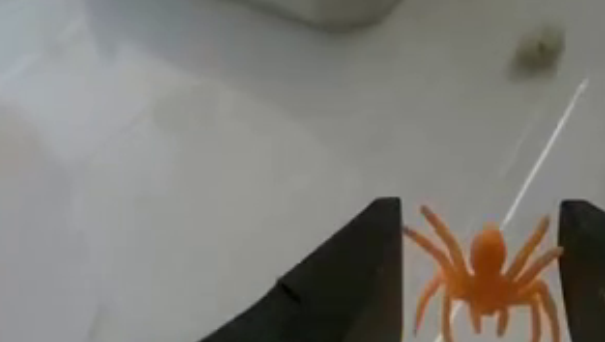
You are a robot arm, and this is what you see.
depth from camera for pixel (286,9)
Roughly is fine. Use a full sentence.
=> Pixel (286,9) is at a depth of 28 centimetres.
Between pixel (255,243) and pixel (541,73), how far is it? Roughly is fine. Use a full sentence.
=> The vector from pixel (541,73) to pixel (255,243) has a length of 13 centimetres.
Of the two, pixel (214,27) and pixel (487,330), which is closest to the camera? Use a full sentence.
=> Between pixel (214,27) and pixel (487,330), the lens is nearest to pixel (487,330).
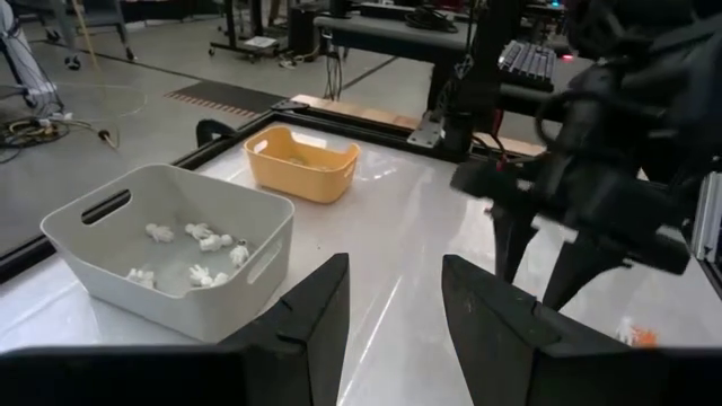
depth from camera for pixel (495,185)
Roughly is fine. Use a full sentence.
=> Pixel (495,185) is at a depth of 28 centimetres.
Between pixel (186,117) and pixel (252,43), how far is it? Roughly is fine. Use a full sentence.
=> The vector from pixel (252,43) to pixel (186,117) has a length of 188 centimetres.
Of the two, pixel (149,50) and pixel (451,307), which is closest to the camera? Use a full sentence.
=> Between pixel (149,50) and pixel (451,307), the lens is nearest to pixel (451,307).
